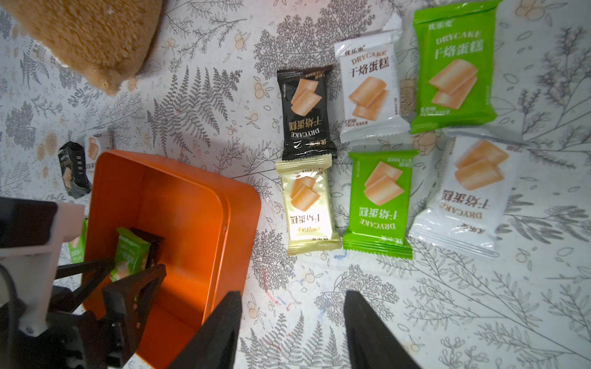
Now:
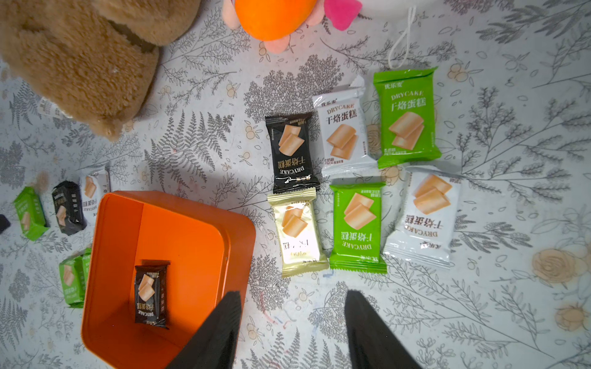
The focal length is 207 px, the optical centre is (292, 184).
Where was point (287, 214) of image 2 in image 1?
[297, 184]
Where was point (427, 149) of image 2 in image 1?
[478, 109]
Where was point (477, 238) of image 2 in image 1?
[533, 224]
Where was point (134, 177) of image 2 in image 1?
[137, 140]
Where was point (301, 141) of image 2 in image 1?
[318, 98]
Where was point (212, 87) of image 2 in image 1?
[219, 38]
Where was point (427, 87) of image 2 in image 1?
[486, 26]
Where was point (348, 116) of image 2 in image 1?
[378, 66]
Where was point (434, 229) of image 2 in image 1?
[478, 209]
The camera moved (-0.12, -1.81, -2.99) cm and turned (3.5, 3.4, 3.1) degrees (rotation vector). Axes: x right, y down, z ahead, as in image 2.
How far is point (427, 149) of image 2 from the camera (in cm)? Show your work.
Match in image 1: (478, 109)
Lens distortion: small
Without the rotation = (478, 109) rotated by (-3.5, -3.4, -3.1) degrees = (450, 117)
Parallax in y = 117 − 149 = -32 px
Pixels from centre = 117 − 184 = -67 px
Depth = (focal length × move down − pixels from centre × move ahead) ÷ parallax = (207 × (-1.81) − (-67) × (-2.99)) ÷ (-32) = (-374.67 − 200.33) ÷ (-32) = -575 ÷ (-32) = 18.0 cm
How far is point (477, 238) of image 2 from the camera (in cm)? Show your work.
Match in image 1: (533, 224)
Lens distortion: small
Without the rotation = (533, 224) rotated by (-3.5, -3.4, -3.1) degrees = (510, 222)
Parallax in x = 510 − 477 = 33 px
Pixels from centre = 510 − 292 = 218 px
Depth = (focal length × move right − pixels from centre × move ahead) ÷ parallax = (207 × (-0.12) − 218 × (-2.99)) ÷ 33 = (-24.84 − (-651.82)) ÷ 33 = 626.98 ÷ 33 = 19.0 cm
